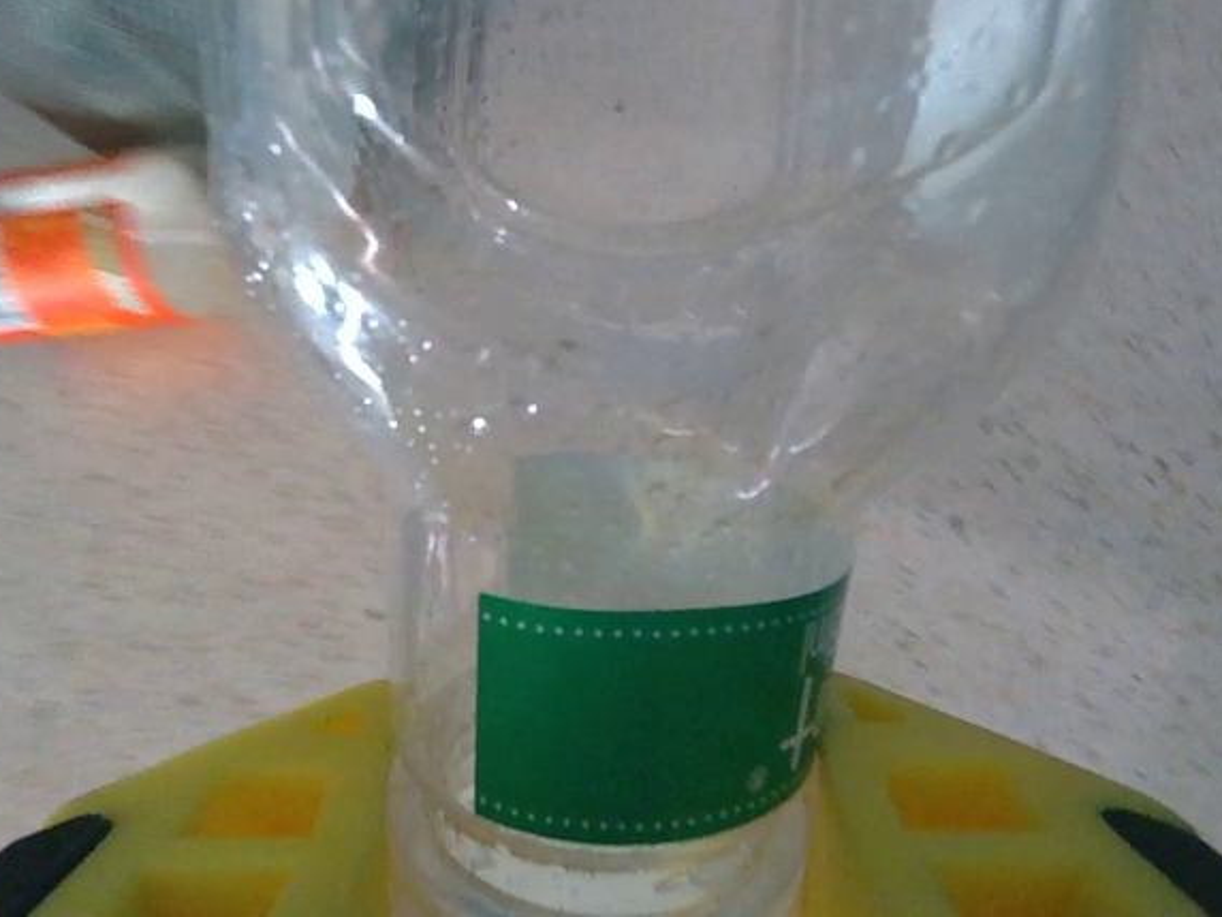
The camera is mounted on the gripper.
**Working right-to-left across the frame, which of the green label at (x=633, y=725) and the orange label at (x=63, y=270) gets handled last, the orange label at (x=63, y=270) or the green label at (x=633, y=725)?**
The orange label

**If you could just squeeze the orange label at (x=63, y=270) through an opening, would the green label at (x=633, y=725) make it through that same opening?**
Yes

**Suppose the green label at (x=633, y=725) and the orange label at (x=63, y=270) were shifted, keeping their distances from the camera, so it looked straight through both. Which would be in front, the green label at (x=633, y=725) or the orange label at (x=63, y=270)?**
The green label

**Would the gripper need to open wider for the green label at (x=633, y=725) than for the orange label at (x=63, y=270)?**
No

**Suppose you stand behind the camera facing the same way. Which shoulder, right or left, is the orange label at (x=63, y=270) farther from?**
Right

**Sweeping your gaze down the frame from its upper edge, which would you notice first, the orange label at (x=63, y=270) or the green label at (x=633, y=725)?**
The orange label

